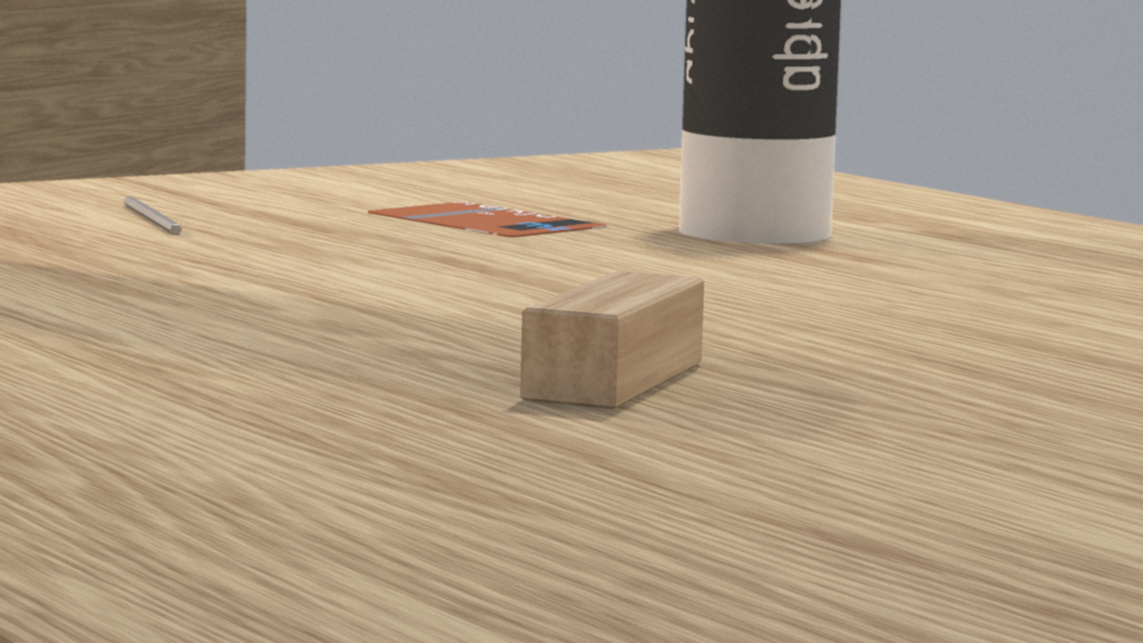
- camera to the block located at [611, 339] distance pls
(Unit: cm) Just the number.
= 82.3
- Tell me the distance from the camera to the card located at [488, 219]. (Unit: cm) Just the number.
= 119.9
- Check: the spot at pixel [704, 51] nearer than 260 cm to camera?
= Yes.
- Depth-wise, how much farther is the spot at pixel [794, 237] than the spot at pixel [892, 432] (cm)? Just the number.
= 35.4
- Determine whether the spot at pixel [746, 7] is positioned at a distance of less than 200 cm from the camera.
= Yes.
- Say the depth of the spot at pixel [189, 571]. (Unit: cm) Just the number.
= 64.1
